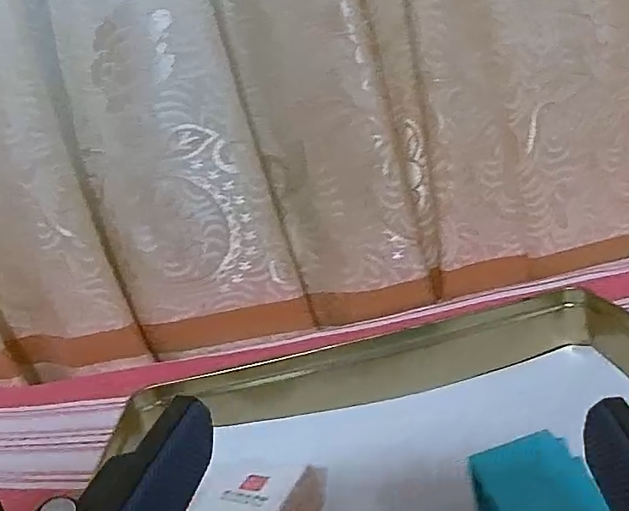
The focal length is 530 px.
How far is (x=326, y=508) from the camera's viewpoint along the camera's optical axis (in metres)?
0.238

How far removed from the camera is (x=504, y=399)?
0.287 metres

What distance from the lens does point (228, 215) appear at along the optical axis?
1.410 ft

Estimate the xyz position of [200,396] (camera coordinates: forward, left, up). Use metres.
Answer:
(0.309, 0.071, -0.085)

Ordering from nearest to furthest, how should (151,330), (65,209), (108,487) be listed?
(108,487) → (65,209) → (151,330)

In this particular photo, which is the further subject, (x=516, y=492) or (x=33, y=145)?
(x=33, y=145)

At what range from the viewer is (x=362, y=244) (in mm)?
447

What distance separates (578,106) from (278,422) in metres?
0.349

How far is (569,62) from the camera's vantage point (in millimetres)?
384

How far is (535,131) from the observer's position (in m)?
0.409

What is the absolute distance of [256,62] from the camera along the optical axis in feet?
1.348

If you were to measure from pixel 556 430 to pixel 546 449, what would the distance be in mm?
62

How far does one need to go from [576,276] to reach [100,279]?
42.9cm

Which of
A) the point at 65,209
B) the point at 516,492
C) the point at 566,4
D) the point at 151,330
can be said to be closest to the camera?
the point at 516,492

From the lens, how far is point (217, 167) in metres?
0.416

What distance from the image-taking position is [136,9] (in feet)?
1.230

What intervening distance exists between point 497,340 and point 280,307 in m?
0.205

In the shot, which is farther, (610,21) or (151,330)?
(151,330)

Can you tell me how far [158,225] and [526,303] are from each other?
0.977 ft

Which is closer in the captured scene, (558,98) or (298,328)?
(558,98)

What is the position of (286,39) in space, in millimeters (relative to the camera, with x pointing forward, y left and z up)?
(398, 26, 172)

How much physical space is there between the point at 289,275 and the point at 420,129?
0.164 meters

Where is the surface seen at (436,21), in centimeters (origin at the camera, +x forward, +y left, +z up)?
(36.5, -8.8, 17.8)
